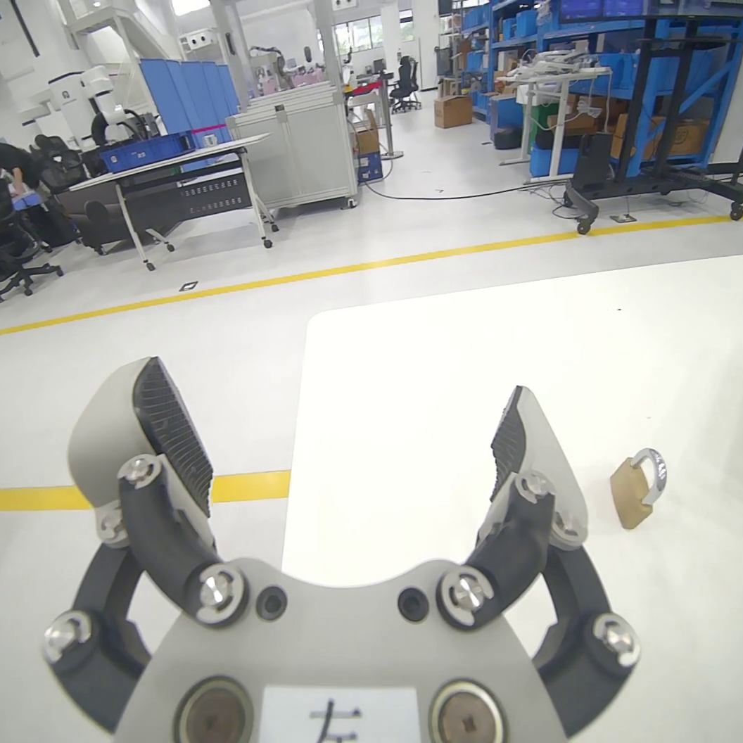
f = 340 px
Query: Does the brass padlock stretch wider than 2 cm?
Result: yes
